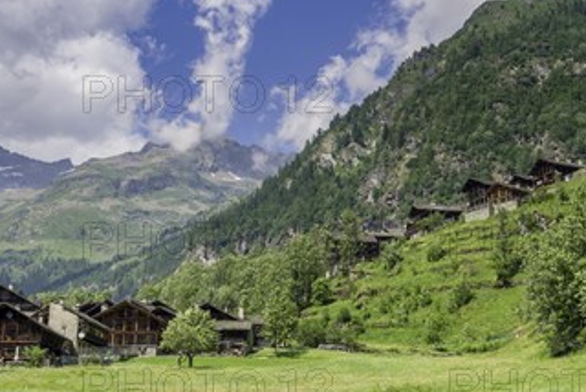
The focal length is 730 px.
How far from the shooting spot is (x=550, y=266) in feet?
212

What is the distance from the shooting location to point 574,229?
66.3m

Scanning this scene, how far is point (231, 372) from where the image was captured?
79503 mm

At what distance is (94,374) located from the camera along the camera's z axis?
72200 mm

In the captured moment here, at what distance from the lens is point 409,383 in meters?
52.4

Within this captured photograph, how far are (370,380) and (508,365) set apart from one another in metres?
12.6

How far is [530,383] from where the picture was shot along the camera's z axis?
44.5m

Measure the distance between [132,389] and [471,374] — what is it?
26.3 m

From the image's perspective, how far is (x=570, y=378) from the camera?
4590 centimetres

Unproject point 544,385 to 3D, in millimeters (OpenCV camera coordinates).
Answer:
(14054, 10533, 42563)

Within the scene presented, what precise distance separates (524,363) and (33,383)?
134 ft

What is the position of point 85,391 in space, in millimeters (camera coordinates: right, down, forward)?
(-15280, 14217, 54191)

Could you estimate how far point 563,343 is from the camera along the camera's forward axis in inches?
2642

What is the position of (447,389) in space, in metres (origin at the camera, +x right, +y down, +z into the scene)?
(9.61, 11.99, 47.24)

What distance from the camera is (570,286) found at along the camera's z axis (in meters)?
60.1
